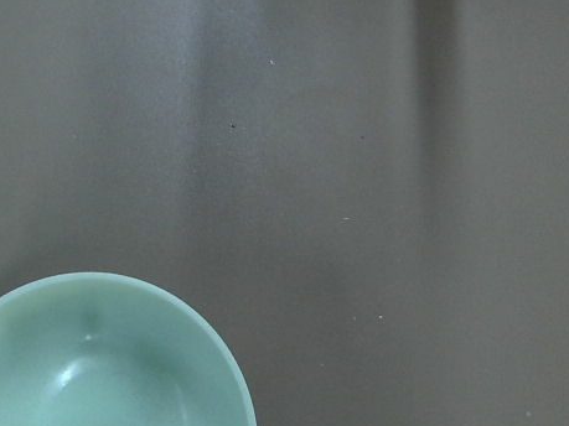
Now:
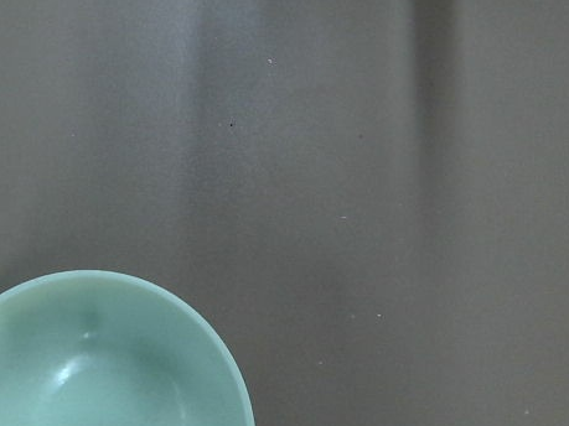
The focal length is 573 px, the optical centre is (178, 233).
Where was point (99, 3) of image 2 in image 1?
[101, 4]
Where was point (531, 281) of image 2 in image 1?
[532, 283]
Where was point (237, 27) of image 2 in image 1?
[238, 28]
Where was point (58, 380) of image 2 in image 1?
[60, 382]
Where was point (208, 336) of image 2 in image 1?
[210, 338]
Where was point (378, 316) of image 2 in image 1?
[380, 317]
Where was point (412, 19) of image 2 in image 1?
[413, 20]
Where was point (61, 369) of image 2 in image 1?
[62, 371]
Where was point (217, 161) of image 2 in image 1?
[219, 162]
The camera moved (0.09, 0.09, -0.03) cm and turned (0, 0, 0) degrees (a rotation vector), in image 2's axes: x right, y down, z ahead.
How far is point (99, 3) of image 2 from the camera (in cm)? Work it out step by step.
Same point in image 1: (101, 4)
Lens distortion: small
Without the rotation = (101, 4) rotated by (0, 0, 0) degrees = (101, 4)
Shift in x = 101 - 99 = 2 px, too small to triangulate
Estimated depth ≈ 32.6 cm
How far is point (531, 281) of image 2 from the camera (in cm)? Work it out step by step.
Same point in image 1: (532, 283)
Lens distortion: small
Without the rotation = (532, 283) rotated by (0, 0, 0) degrees = (532, 283)
Shift in y = 283 - 281 = 2 px, too small to triangulate
Estimated depth ≈ 29.1 cm
